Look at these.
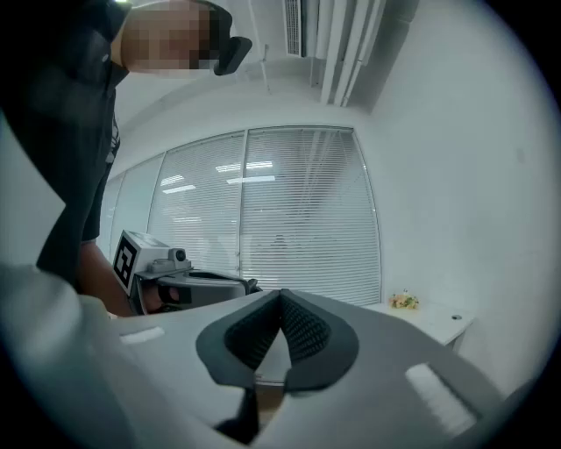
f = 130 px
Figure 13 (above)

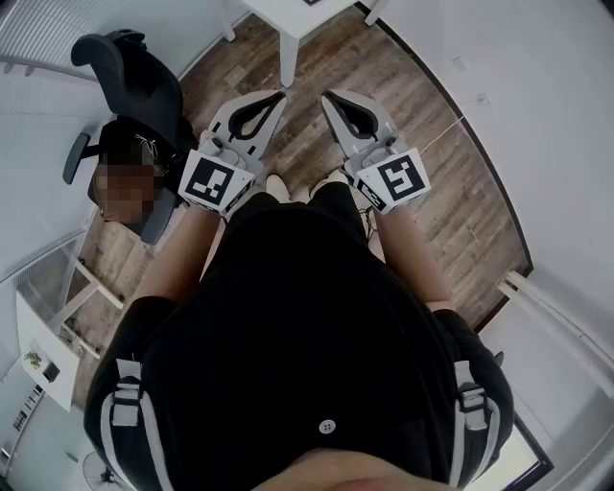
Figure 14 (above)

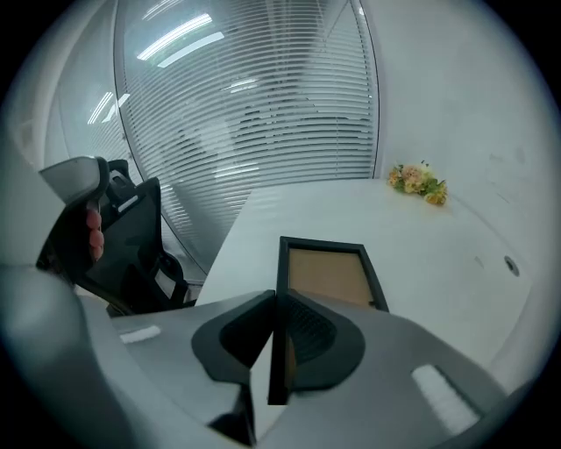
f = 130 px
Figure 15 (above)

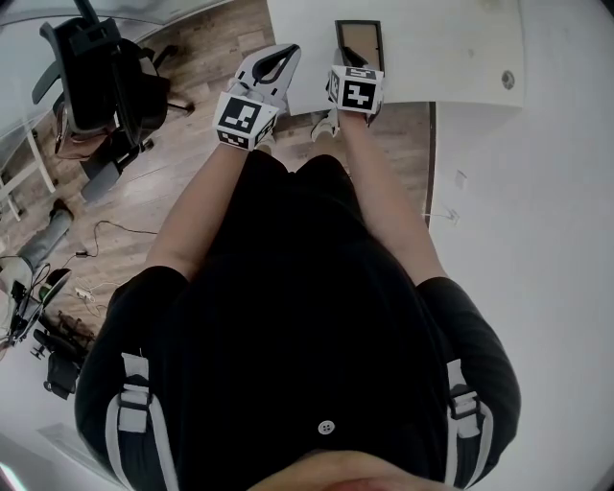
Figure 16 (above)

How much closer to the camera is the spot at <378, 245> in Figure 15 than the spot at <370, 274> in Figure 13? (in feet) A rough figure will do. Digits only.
2

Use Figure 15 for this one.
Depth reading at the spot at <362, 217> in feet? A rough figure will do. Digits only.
1

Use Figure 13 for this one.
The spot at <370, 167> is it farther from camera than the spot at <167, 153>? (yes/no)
no

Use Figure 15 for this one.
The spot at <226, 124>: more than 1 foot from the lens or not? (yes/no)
yes

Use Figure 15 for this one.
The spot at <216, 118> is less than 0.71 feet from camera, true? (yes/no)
no

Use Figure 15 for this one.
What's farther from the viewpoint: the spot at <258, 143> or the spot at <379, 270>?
spot at <258, 143>

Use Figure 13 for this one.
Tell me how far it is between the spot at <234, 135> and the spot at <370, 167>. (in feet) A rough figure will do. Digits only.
5

